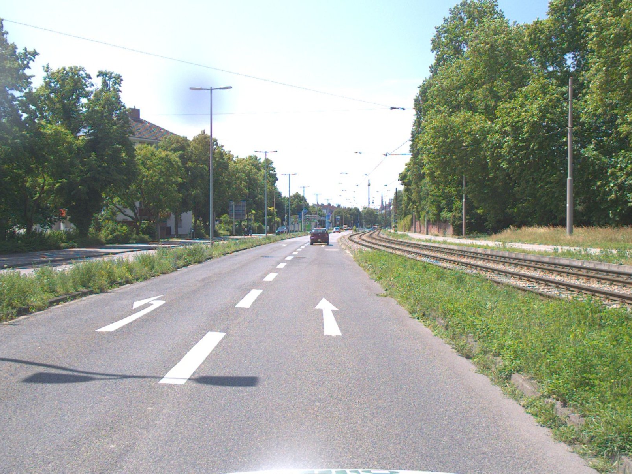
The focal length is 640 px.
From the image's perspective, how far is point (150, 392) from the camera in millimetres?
5886

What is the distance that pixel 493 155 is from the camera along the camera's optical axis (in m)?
54.4

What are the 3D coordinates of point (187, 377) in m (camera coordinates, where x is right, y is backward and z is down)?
(-1.31, -6.53, 1.37)

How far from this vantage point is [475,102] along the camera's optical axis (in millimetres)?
60659

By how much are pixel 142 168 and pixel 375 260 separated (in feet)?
136

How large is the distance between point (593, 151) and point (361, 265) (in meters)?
31.7

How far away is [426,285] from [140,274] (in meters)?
8.60

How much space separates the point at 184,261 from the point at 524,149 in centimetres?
3631

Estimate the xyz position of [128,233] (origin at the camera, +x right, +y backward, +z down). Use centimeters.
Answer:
(-1711, -5822, -32)

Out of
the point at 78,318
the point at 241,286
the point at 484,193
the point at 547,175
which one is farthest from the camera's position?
the point at 484,193

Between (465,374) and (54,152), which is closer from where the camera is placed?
(465,374)

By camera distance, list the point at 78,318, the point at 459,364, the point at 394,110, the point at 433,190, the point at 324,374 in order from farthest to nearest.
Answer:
the point at 433,190 > the point at 394,110 > the point at 78,318 > the point at 459,364 > the point at 324,374

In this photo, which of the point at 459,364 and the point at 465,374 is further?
the point at 459,364

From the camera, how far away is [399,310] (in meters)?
12.4

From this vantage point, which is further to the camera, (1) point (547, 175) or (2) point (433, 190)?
(2) point (433, 190)

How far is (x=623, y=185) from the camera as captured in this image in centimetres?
4784

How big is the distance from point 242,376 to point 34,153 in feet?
116

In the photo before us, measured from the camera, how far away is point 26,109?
127ft

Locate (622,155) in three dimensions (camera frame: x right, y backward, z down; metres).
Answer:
(23.26, -48.36, -5.92)

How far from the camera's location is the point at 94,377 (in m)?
6.61

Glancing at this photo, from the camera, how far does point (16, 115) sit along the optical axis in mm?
35641

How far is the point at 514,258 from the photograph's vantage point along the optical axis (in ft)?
92.5

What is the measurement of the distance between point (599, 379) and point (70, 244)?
45.4 meters
